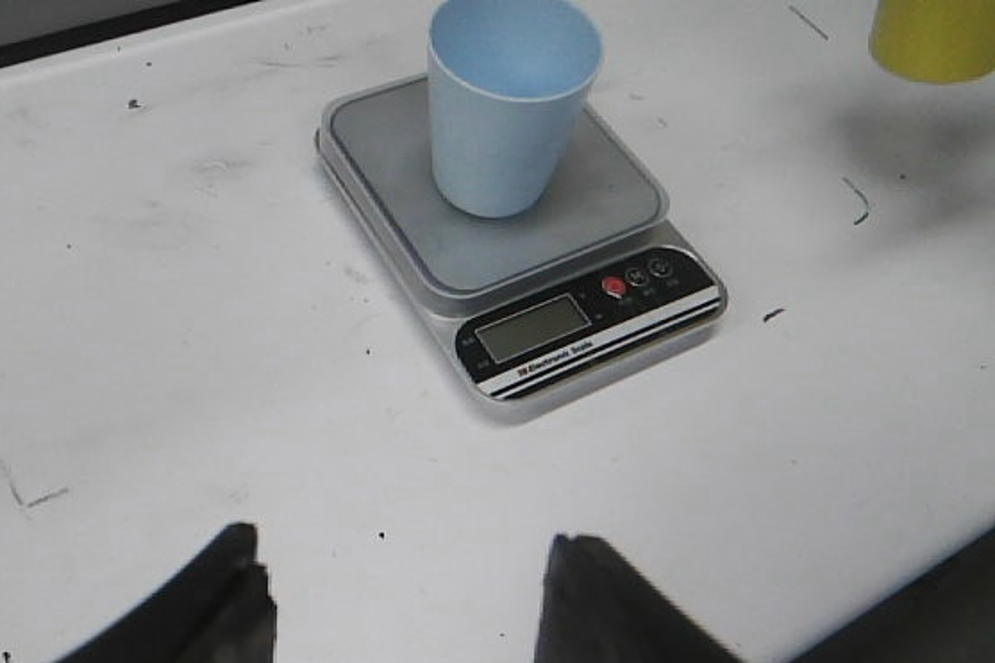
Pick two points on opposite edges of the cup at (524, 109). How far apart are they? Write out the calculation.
Physical span ≈ 6.6 cm
Endpoints: (429, 109), (581, 109)
Span in pixels = 581 - 429 = 152 px
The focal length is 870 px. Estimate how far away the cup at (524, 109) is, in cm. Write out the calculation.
Distance from the camera = focal length * physical span / span in pixels = 870 * 6.6 / 152 = 37.8 cm
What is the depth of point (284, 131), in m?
0.506
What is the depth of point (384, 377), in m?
0.420
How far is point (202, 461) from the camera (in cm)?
39.0
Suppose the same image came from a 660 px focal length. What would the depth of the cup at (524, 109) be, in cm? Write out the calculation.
Distance from the camera = focal length * physical span / span in pixels = 660 * 6.6 / 152 = 28.7 cm
